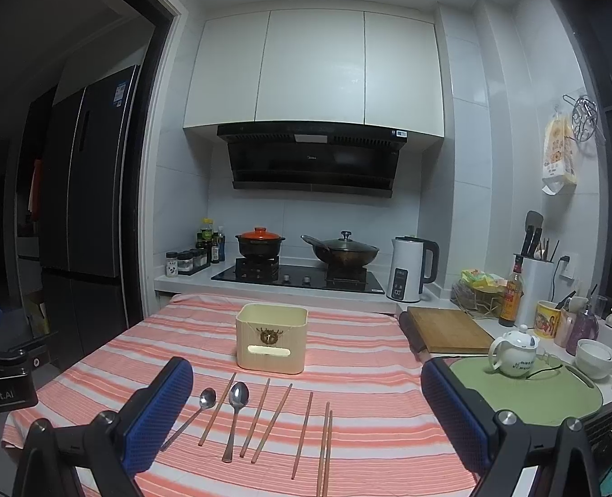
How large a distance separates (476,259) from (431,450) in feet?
3.04

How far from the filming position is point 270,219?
1.61m

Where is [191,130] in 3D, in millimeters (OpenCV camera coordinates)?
(-590, -628, 1265)

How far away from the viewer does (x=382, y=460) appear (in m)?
0.33

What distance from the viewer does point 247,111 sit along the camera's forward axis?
1.17 m

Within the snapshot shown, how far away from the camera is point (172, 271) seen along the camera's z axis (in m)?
1.15

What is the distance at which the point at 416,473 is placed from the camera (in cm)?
28.8

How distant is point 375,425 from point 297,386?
19.3cm

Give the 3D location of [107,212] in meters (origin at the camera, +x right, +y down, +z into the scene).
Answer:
(-0.906, -0.189, 1.027)

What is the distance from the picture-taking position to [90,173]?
1021 mm

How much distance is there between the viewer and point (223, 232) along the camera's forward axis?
1.60 meters

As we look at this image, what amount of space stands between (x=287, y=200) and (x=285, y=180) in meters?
0.15

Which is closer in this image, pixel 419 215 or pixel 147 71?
pixel 147 71

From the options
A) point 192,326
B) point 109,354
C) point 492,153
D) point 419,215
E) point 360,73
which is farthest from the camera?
point 419,215

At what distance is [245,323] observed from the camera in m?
0.58

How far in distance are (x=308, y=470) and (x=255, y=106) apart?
4.382 ft

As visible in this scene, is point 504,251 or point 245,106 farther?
point 245,106

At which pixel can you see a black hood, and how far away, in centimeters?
(313, 159), 137.6 centimeters
